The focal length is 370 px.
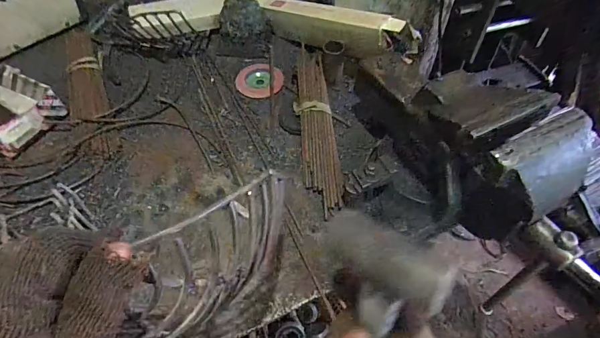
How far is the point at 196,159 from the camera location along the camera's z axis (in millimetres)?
634

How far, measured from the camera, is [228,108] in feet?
2.310

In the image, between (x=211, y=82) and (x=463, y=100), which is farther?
(x=211, y=82)

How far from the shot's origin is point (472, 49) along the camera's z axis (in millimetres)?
1259

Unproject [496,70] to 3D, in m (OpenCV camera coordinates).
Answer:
(0.774, -0.387, 1.471)

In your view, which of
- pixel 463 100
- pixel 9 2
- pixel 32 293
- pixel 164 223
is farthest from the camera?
pixel 9 2

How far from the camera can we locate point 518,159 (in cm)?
35.6

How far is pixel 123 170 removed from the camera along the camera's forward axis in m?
0.623

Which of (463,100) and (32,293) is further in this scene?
(463,100)

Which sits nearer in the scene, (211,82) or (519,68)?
(211,82)

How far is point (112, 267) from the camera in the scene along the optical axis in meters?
0.196

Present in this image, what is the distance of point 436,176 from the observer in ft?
1.565

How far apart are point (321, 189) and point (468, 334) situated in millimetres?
1006

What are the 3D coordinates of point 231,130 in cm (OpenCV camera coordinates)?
(-12.3, -6.9, 67.2)

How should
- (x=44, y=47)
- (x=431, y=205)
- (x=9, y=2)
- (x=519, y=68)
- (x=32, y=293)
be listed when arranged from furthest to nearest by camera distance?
1. (x=519, y=68)
2. (x=44, y=47)
3. (x=9, y=2)
4. (x=431, y=205)
5. (x=32, y=293)

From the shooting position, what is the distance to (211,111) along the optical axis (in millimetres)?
699

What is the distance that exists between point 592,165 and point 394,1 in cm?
83.6

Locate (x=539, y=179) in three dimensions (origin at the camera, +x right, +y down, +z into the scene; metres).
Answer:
(0.234, 0.010, 0.365)

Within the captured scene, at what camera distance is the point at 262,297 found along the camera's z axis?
1.625 feet

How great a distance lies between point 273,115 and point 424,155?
1.010ft

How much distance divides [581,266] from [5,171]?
166.2 centimetres

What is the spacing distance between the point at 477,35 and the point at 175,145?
107.3 cm

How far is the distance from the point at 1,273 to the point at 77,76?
68.1cm
